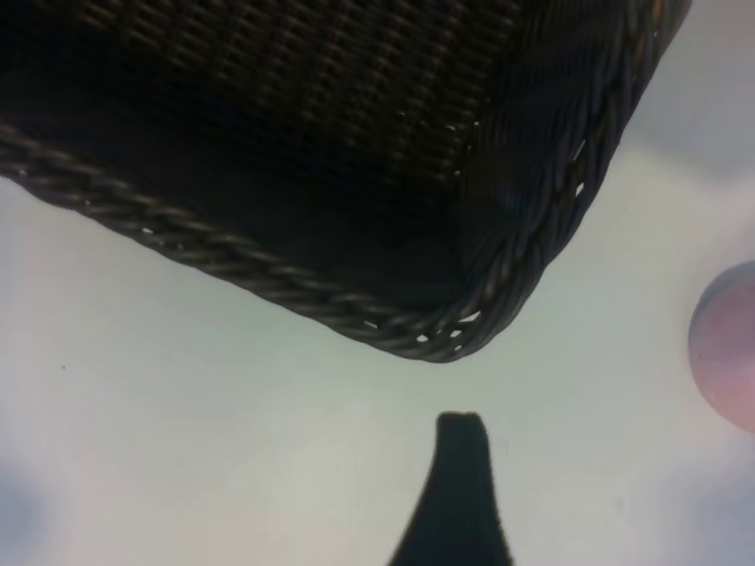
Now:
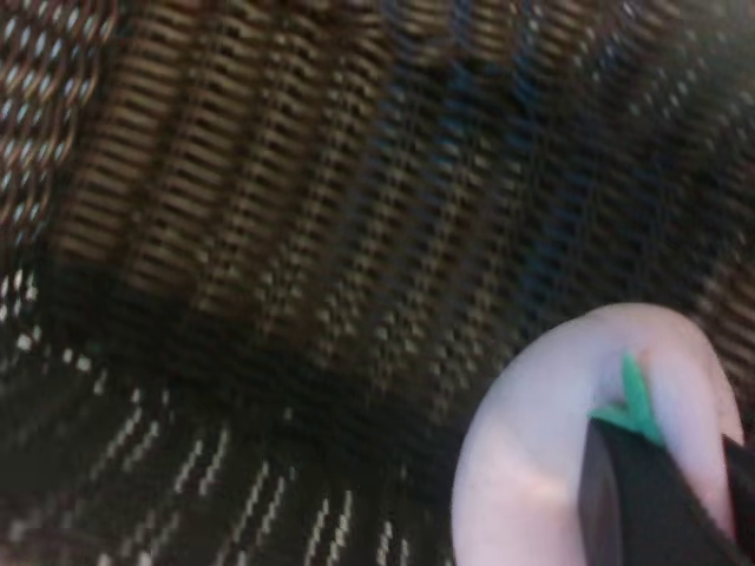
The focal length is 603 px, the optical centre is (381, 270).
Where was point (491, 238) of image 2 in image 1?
out of view
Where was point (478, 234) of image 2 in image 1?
out of view
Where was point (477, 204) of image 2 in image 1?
out of view
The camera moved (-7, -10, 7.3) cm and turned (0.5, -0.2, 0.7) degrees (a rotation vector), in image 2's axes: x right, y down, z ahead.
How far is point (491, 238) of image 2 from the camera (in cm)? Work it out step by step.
Same point in image 1: out of view, so can't triangulate
Estimated depth ≈ 17.0 cm
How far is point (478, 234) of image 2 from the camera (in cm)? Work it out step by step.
Same point in image 1: out of view, so can't triangulate
Estimated depth ≈ 17.0 cm
